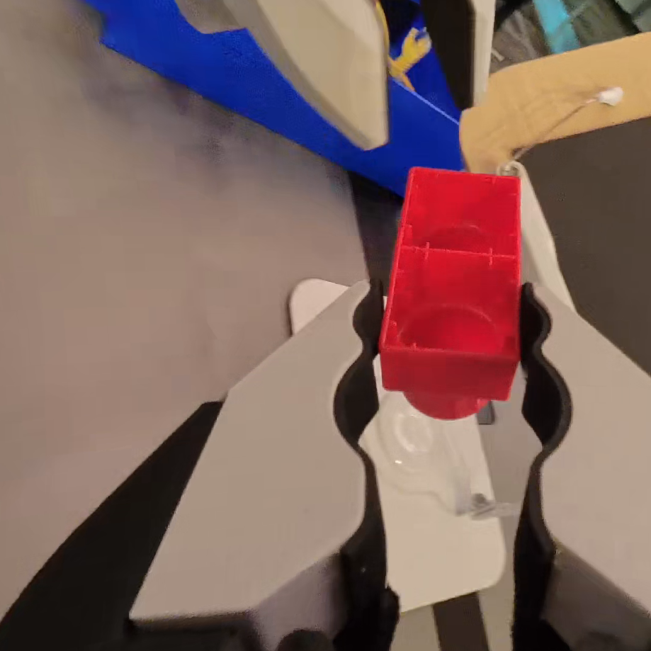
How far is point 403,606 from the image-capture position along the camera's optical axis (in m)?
0.344

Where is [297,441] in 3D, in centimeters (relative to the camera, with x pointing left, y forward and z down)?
(0.3, 8.8, 1.8)

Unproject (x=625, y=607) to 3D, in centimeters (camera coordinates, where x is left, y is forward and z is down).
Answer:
(-3.4, 5.7, 3.2)

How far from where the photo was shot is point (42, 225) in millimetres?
329

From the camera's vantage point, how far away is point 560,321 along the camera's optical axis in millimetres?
108

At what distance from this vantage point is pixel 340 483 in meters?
0.080

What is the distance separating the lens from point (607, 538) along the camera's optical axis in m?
0.065

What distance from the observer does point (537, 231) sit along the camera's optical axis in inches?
10.50

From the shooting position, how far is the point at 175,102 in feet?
1.379

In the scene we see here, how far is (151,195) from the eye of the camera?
1.233 feet

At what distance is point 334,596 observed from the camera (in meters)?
0.070
